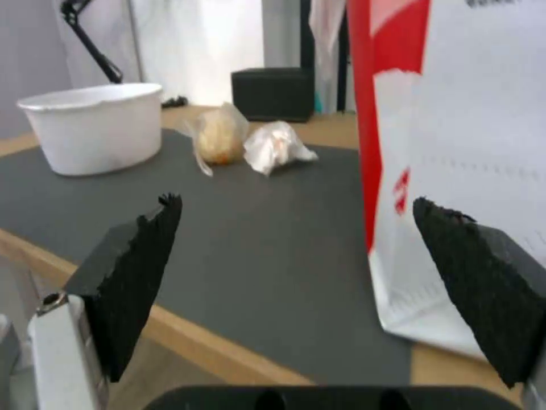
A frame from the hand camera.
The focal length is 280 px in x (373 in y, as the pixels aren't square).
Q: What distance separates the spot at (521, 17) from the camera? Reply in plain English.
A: Its depth is about 12.7 cm.
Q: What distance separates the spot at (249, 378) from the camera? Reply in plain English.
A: Its depth is about 19.4 cm.
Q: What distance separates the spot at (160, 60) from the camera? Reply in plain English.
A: Its depth is about 103.9 cm.
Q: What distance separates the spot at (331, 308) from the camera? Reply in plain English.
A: Its depth is about 22.3 cm.
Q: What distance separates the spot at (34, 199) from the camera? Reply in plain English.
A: Its depth is about 39.8 cm.
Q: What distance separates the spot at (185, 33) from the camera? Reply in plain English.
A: Its depth is about 95.2 cm.
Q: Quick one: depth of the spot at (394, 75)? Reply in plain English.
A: The spot at (394, 75) sits about 16.9 cm away.
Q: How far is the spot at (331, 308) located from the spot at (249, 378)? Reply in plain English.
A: approx 7.5 cm
